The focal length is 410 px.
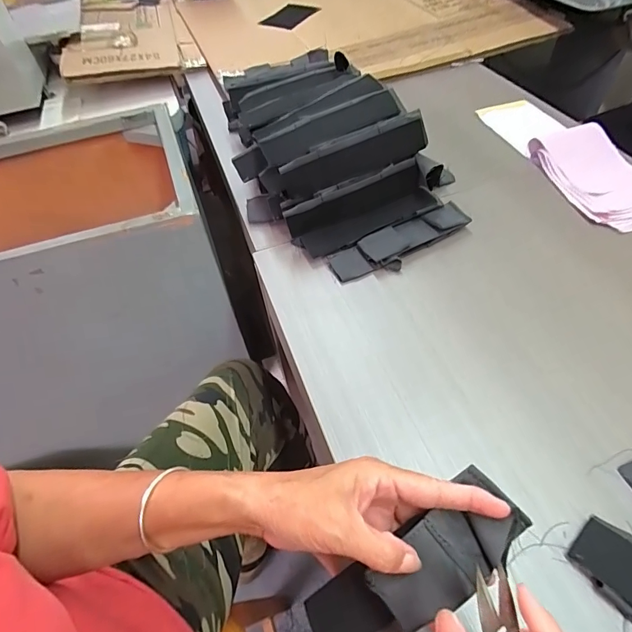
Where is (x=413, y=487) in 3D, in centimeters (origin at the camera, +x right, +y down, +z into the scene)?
(6.1, 10.7, 25.3)

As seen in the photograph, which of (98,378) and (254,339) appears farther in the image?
(254,339)

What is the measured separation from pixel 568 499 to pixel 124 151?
98.1 cm

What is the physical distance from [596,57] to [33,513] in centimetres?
197.8

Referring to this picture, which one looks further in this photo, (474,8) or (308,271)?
(474,8)

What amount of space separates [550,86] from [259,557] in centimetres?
191.4

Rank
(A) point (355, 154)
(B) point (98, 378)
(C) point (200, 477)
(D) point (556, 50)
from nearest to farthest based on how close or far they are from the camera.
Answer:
(C) point (200, 477)
(A) point (355, 154)
(B) point (98, 378)
(D) point (556, 50)

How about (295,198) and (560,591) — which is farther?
(295,198)

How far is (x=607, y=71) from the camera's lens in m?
1.488

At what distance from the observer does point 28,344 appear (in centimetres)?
66.9

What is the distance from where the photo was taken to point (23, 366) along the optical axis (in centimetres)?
67.8

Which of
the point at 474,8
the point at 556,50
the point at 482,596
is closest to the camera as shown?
the point at 482,596

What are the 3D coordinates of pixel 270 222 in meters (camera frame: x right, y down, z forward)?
(-0.064, -0.132, 0.574)

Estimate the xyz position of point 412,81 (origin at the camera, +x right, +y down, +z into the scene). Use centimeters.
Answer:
(19.6, -47.3, 82.3)

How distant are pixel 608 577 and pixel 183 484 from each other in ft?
1.032

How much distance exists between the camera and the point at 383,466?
10.30 inches

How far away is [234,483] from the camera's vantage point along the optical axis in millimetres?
267

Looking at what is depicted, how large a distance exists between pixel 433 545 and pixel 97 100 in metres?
1.178

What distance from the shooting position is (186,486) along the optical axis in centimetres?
27.6

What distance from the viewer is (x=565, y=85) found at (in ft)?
5.151

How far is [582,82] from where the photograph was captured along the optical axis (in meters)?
1.542

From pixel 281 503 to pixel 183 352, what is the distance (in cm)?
56.6

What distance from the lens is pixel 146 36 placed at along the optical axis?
107.5 cm
